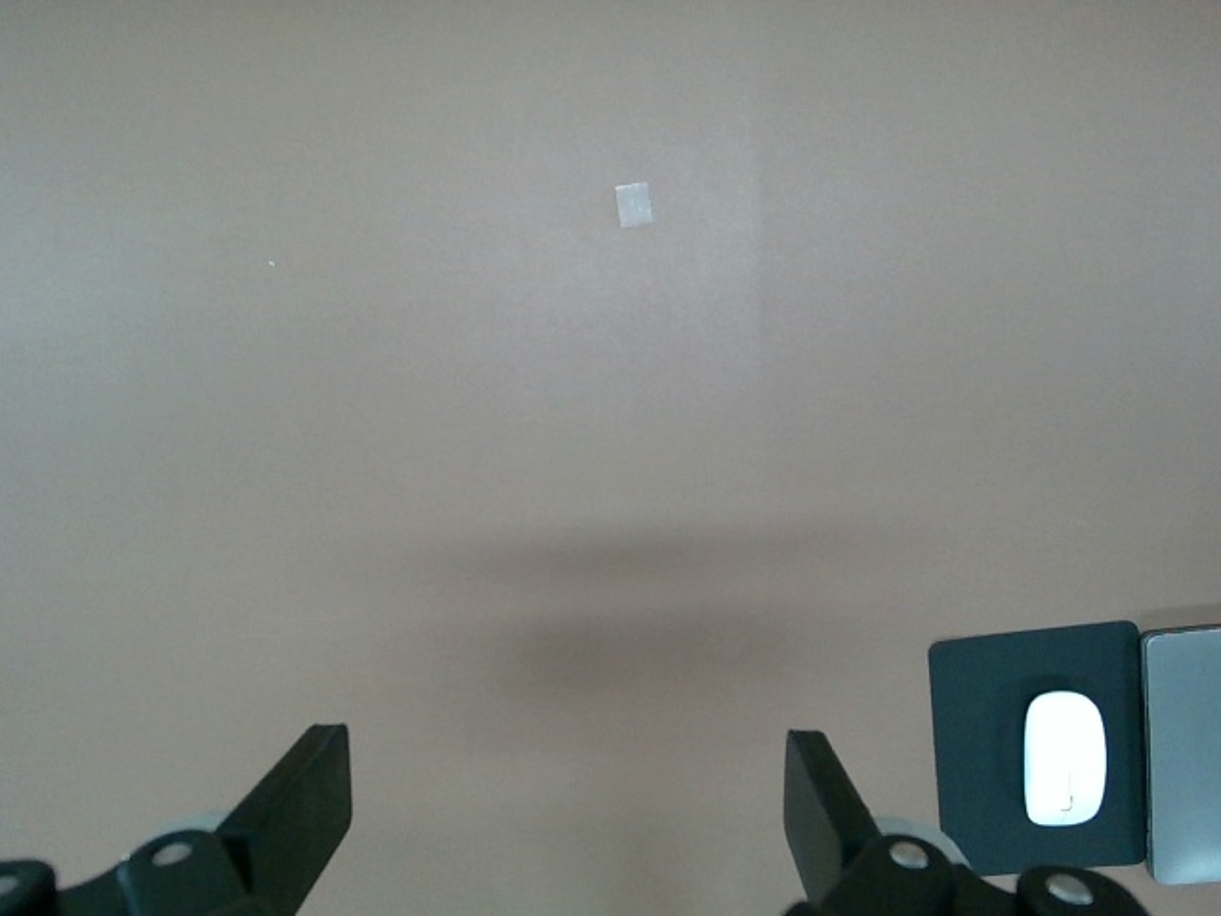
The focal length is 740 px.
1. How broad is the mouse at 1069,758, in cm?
6.1 centimetres
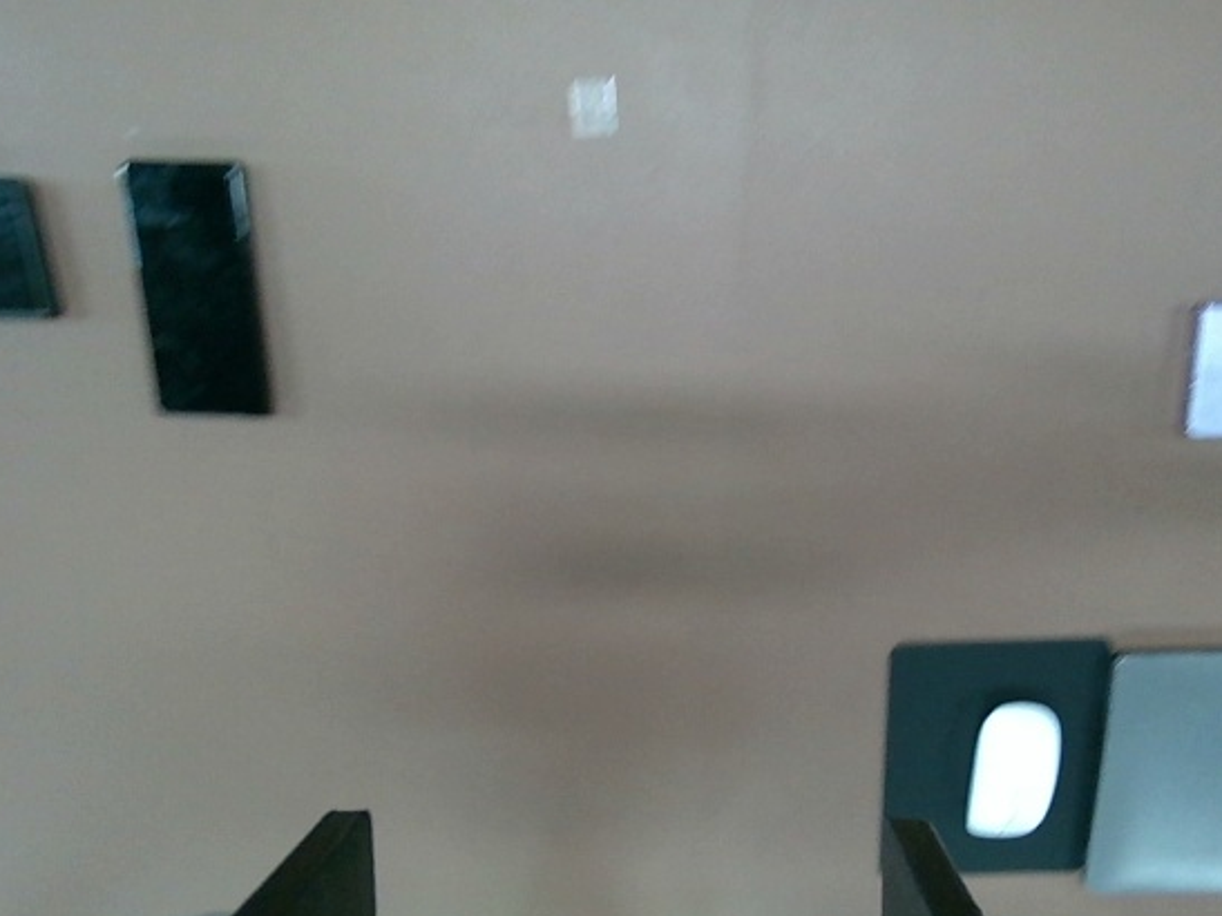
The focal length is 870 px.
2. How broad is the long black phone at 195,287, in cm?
7.5 centimetres
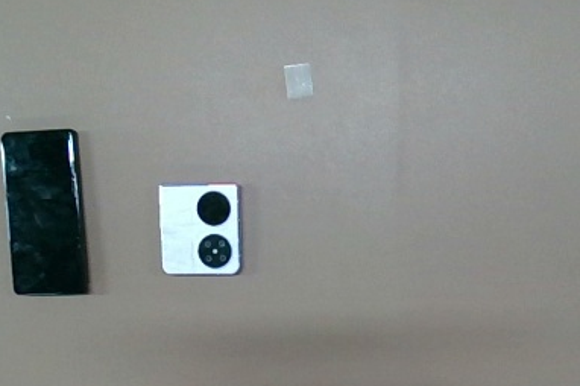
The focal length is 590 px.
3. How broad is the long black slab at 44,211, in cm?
7.4 centimetres
